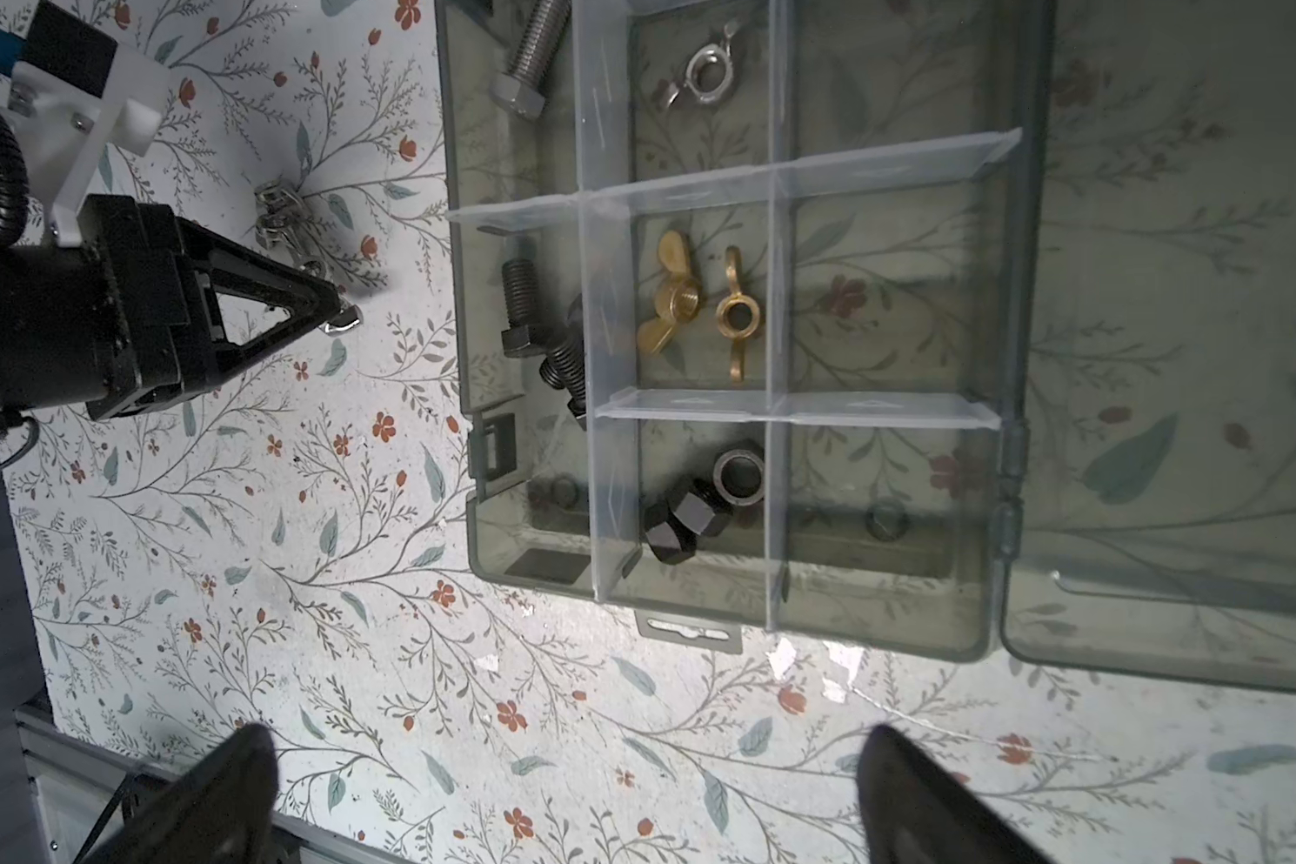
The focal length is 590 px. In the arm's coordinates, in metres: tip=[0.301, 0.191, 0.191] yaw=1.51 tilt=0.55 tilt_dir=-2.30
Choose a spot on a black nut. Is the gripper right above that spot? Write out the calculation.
Black nut: at (699, 506)
Spot straight below the gripper: (736, 500)
Gap right in the image ≈ -0.014 m
Gap up in the image ≈ -0.002 m
Image right, in the arm's axes = (cos(yaw), sin(yaw)) = (cos(1.51), sin(1.51)) = (0.061, 0.998)
Image up, in the arm's axes = (-sin(yaw), cos(yaw)) = (-0.998, 0.061)
Move = gap right × image right + gap up × image up = -0.014 × (0.061, 0.998) + (-0.002) × (-0.998, 0.061) = (0.001, -0.014) m
New position = tip + move = (0.301, 0.191) + (0.001, -0.014) = (0.302, 0.177) m
Length of the move = √(0.001² + (-0.014)²) = 0.014 m
Lined up (within 0.02 m)? 0.014 < 0.02, so yes
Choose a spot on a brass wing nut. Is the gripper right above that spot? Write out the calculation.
Brass wing nut: at (740, 311)
Spot straight below the gripper: (736, 500)
Gap right in the image ≈ -0.003 m
Gap up in the image ≈ 0.072 m
Image right, in the arm's axes = (cos(yaw), sin(yaw)) = (cos(1.51), sin(1.51)) = (0.061, 0.998)
Image up, in the arm's axes = (-sin(yaw), cos(yaw)) = (-0.998, 0.061)
Move = gap right × image right + gap up × image up = -0.003 × (0.061, 0.998) + 0.072 × (-0.998, 0.061) = (-0.072, 0.001) m
New position = tip + move = (0.301, 0.191) + (-0.072, 0.001) = (0.229, 0.192) m
Length of the move = √((-0.072)² + 0.001²) = 0.072 m
Lined up (within 0.02 m)? 0.072 ≥ 0.02, so no
